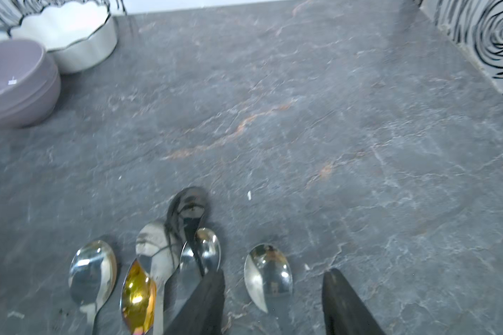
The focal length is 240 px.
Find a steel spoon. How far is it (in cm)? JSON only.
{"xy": [139, 291], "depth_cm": 18.5}
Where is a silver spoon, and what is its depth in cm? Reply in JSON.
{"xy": [157, 243], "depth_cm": 21.5}
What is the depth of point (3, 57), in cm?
30.0
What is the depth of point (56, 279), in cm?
20.6
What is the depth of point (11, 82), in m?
0.308
